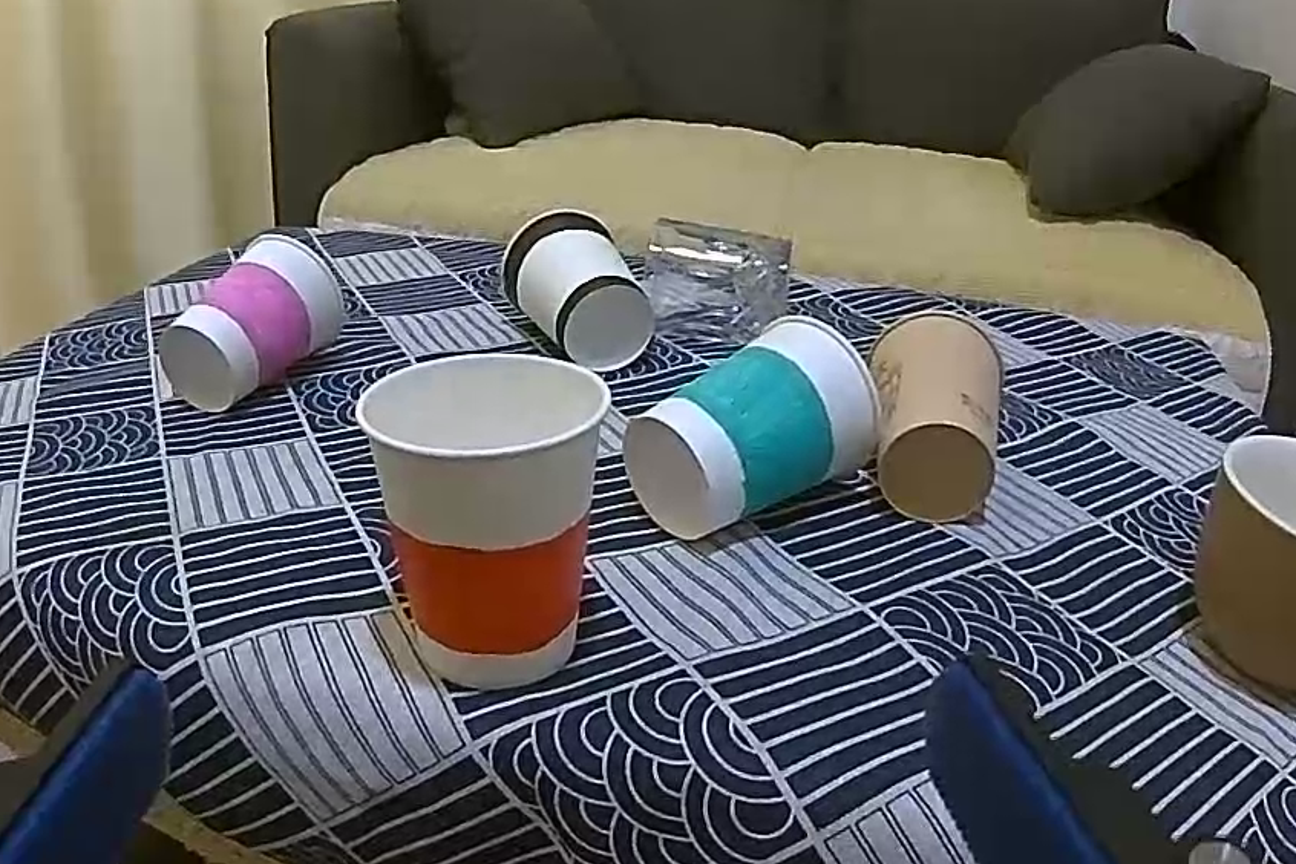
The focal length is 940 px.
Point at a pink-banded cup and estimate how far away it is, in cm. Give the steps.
Location: (250, 320)
Edges: (169, 385), (324, 267)
Size in the image = √((324 - 169)² + (385 - 267)²) = 195 px
True size ≈ 10.7 cm
Depth = focal length × true size / size in the image = 940 × 10.7 / 195 = 51.6 cm
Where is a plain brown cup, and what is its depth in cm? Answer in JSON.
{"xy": [936, 412], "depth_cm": 36.1}
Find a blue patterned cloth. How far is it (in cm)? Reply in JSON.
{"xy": [706, 772], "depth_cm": 25.6}
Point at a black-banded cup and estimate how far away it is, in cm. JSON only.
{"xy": [579, 287], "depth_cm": 50.6}
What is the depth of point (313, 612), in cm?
32.7
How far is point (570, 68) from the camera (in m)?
1.29
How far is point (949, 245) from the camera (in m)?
0.89
